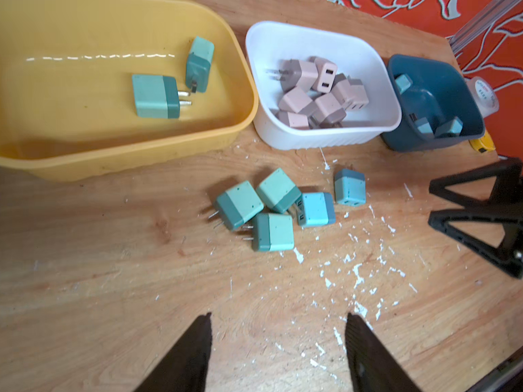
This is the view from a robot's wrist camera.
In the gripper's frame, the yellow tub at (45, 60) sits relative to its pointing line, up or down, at ten centimetres up.
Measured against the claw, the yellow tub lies left.
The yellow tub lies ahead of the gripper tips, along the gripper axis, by twenty-two centimetres.
